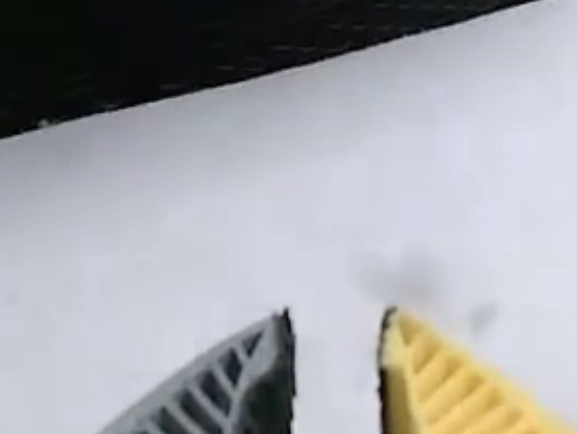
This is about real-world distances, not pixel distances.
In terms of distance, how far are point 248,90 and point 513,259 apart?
0.13 metres

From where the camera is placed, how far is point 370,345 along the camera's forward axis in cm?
26.4

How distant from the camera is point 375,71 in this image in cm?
36.3

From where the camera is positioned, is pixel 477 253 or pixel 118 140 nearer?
pixel 477 253

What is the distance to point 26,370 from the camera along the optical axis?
0.27 metres

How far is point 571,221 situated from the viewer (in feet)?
0.96

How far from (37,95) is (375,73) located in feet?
0.82

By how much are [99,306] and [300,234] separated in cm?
6.3

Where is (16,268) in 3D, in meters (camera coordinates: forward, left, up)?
(0.302, 0.082, -0.015)

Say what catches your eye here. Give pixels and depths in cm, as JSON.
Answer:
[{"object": "white table", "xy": [3, 296], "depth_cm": 29.4}]

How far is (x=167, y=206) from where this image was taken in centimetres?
31.7

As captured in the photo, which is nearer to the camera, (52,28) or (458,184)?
(458,184)

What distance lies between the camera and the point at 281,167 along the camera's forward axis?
325mm

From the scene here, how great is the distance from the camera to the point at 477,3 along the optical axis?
0.56 meters

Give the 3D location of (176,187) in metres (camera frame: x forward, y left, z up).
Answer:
(0.323, 0.037, 0.010)

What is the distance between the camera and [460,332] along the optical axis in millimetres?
265

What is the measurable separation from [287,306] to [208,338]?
0.079 ft

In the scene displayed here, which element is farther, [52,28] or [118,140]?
[52,28]
